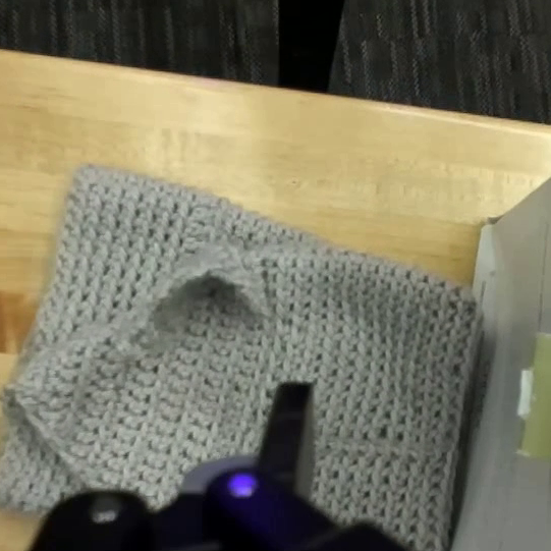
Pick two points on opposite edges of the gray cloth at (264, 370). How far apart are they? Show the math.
True size ≈ 18.5 cm
Edges: (27, 335), (471, 402)
Apparent size = √((471 − 27)² + (402 − 335)²) = 449 px
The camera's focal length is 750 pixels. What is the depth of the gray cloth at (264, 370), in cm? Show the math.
Distance from the camera = focal length × true size ÷ apparent size = 750 × 18.5 ÷ 449 = 30.9 cm
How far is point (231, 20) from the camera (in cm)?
121.7
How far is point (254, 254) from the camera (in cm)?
29.8
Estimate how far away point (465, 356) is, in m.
0.301
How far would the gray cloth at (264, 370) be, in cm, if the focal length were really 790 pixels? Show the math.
Distance from the camera = focal length × true size ÷ apparent size = 790 × 18.5 ÷ 449 = 32.6 cm
